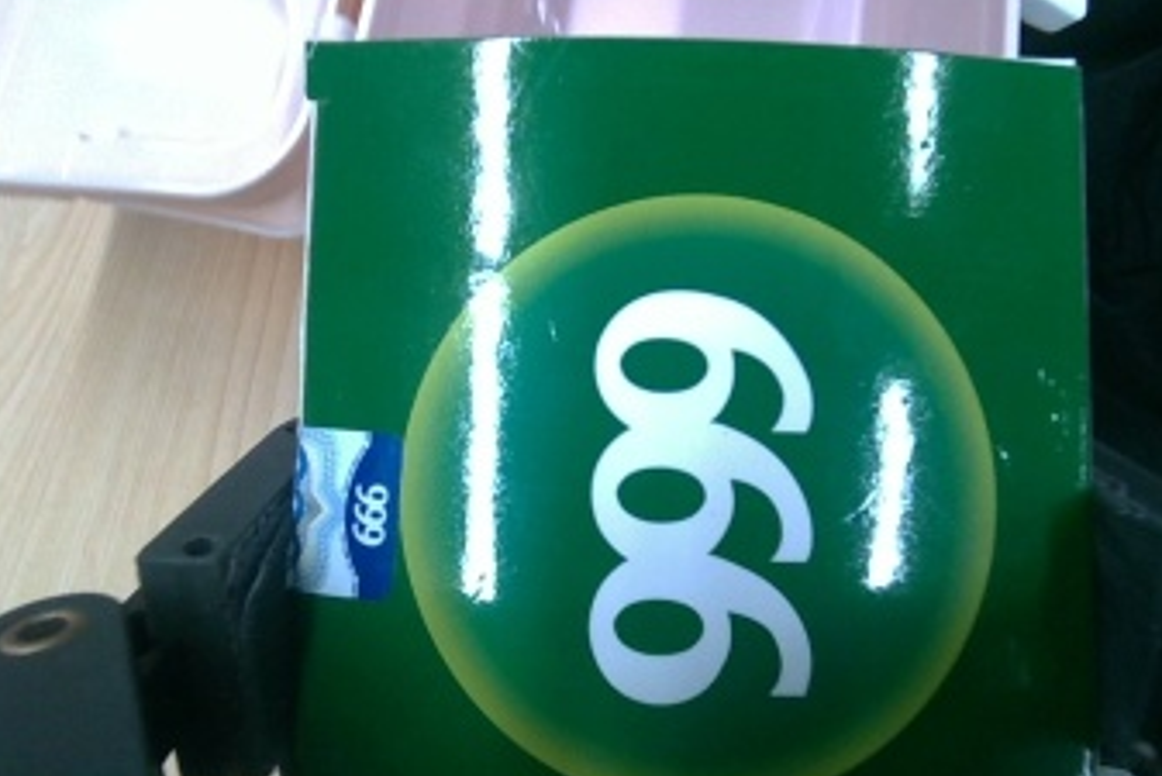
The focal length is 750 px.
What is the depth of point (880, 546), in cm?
7.0
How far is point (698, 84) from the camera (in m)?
0.072
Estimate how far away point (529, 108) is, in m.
0.073
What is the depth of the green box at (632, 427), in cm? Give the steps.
Physical span ~ 7.5 cm
Endpoints: (305, 427), (1087, 427)
Apparent span = 1087 - 305 = 782 px
Distance = focal length * physical span / apparent span = 750 * 7.5 / 782 = 7.2 cm
